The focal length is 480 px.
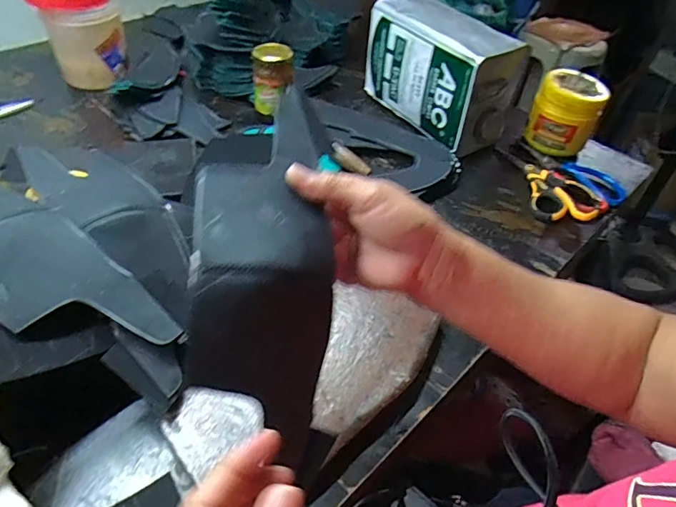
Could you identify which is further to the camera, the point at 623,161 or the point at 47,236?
the point at 623,161

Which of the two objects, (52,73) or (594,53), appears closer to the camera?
(52,73)

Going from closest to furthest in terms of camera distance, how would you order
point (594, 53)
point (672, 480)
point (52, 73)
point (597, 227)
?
1. point (672, 480)
2. point (597, 227)
3. point (52, 73)
4. point (594, 53)

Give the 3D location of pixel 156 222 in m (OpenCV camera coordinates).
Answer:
(-0.161, -0.028, 0.429)

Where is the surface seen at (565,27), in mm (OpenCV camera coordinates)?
(726, -721, 1535)

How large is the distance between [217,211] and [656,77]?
1.82 m

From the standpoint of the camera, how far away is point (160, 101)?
2.408ft

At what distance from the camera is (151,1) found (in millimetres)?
1434

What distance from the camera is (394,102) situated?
0.78 m

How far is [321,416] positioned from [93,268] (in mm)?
225

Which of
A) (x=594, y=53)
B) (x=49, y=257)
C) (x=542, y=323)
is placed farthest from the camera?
(x=594, y=53)

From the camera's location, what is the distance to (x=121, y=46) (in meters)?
0.80

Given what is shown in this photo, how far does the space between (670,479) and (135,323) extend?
14.42 inches

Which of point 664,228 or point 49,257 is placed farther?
point 664,228

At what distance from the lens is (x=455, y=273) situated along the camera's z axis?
0.34m

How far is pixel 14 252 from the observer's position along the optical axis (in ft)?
1.23

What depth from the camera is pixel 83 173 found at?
483 millimetres

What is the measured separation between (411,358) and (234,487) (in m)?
0.25

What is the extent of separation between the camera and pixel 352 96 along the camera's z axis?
0.84 m

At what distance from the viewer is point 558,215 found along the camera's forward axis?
619 millimetres

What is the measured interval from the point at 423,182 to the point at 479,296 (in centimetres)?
33.0

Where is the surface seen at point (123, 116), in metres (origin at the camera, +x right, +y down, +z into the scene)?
(-0.333, -0.213, 0.746)

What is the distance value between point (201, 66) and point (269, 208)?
24.42 inches
